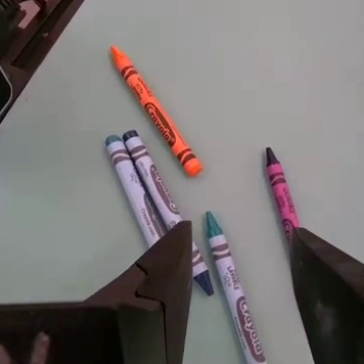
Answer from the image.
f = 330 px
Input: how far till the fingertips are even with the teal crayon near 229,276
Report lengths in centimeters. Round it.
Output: Roughly 4 cm.
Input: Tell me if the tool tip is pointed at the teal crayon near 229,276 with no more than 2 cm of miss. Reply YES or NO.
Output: NO
